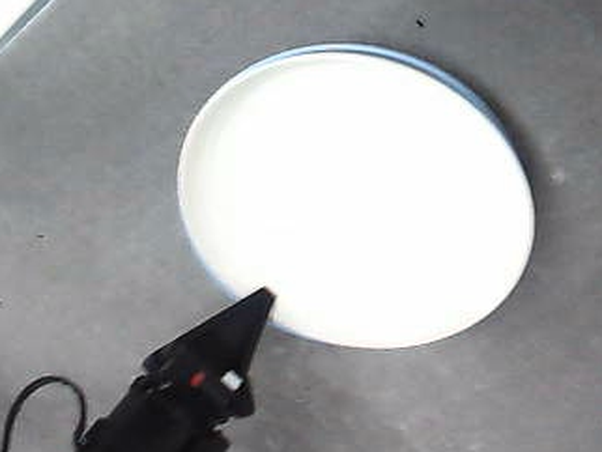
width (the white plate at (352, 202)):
8.8 in
